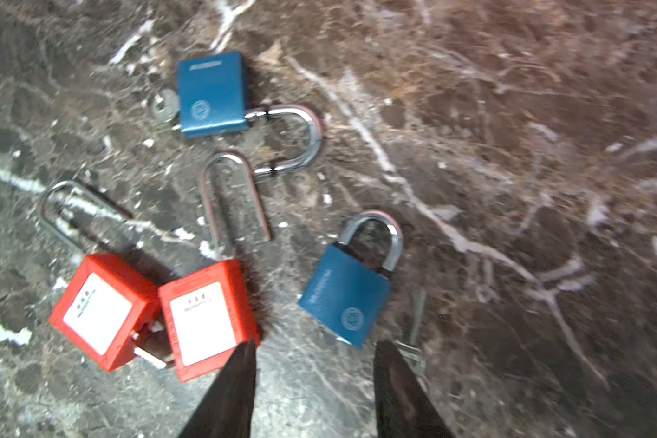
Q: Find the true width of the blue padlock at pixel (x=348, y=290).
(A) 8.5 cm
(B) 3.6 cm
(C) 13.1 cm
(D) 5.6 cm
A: B
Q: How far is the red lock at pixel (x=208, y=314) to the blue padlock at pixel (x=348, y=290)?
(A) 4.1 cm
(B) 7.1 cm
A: B
